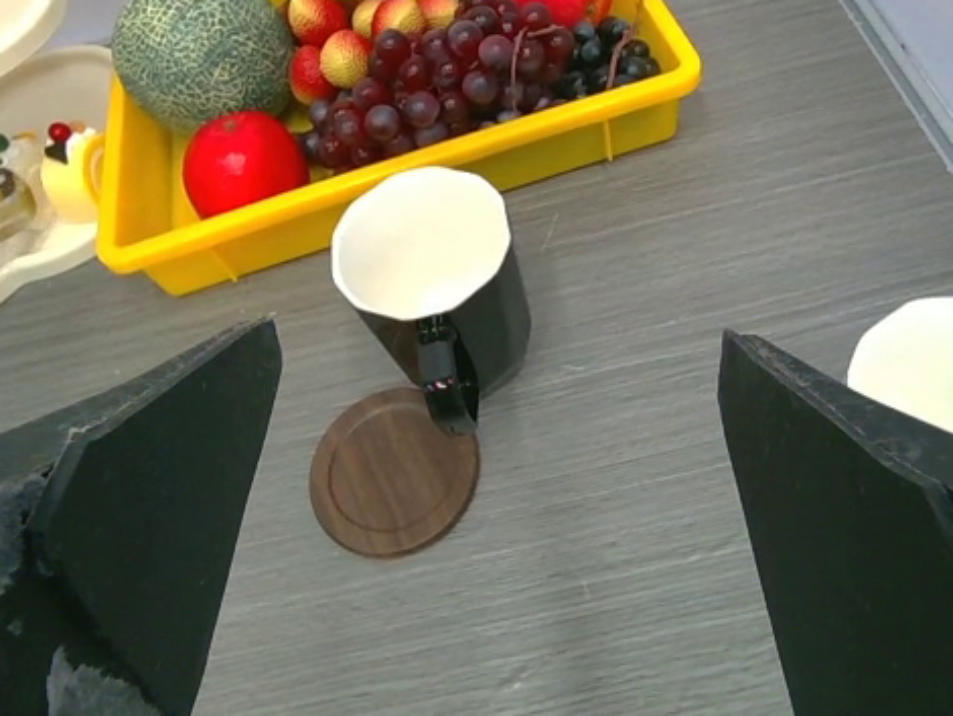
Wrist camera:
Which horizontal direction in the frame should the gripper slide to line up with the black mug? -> left
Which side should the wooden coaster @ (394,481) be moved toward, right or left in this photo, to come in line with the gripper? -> right
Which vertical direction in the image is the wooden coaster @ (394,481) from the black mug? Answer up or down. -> down
